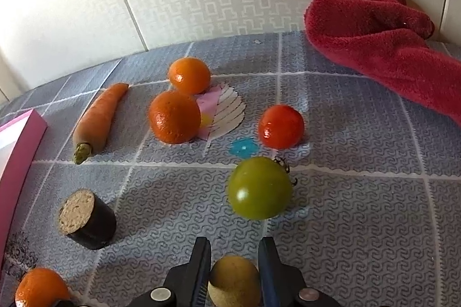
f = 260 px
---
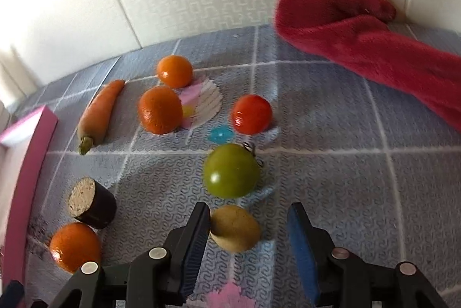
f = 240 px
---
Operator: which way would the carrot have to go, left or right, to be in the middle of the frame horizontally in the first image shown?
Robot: Right.
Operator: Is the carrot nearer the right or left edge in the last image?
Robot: Left.
